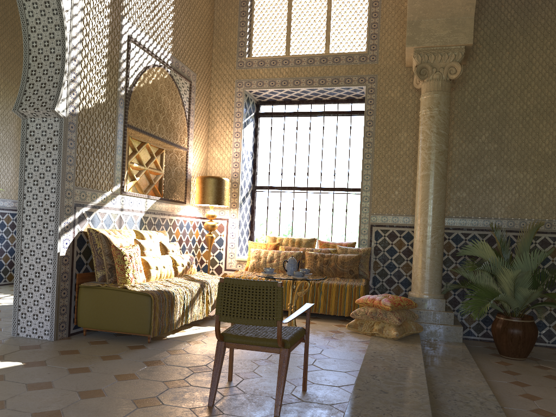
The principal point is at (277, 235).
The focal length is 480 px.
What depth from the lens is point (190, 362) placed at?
19.4ft

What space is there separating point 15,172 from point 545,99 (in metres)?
12.4

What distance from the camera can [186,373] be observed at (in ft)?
18.0

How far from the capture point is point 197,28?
1064 cm

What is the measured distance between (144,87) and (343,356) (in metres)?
5.80

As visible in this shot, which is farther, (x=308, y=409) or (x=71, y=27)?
(x=71, y=27)

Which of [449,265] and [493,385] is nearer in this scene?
[493,385]

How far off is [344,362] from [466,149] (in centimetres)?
593

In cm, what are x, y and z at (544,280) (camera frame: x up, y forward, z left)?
(-85, 892, -494)

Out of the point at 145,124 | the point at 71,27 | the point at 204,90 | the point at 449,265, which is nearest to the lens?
the point at 71,27

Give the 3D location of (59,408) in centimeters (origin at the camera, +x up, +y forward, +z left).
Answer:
(-154, 428, 194)

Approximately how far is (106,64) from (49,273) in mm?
3355

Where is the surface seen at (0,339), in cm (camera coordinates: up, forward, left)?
(-143, 664, 383)

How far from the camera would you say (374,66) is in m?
10.5

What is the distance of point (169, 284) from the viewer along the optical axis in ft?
25.0

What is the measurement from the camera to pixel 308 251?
1028 cm

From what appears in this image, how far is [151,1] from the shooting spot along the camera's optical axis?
873 cm

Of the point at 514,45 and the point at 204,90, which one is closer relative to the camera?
the point at 514,45

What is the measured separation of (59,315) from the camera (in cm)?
678

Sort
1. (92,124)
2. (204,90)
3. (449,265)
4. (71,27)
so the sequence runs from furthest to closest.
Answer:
(204,90), (449,265), (92,124), (71,27)

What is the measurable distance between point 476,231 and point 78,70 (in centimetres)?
795

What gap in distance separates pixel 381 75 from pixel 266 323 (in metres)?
7.80

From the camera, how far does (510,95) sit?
980 cm
